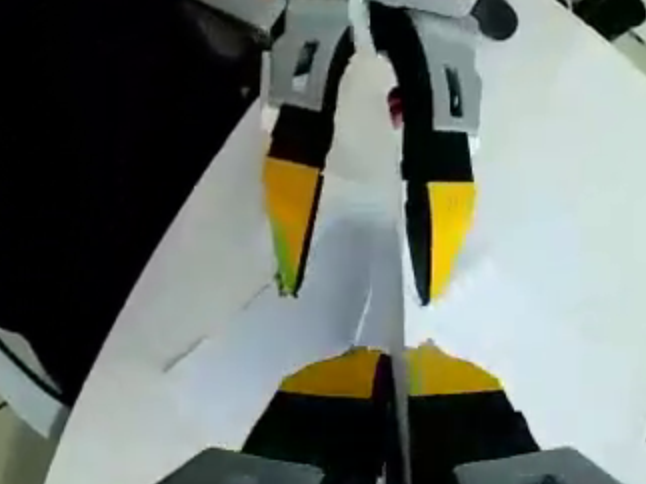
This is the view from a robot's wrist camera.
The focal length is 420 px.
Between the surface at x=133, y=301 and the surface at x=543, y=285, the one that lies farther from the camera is the surface at x=543, y=285.
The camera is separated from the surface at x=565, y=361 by 0.371 m.
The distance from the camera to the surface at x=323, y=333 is 0.340 m.
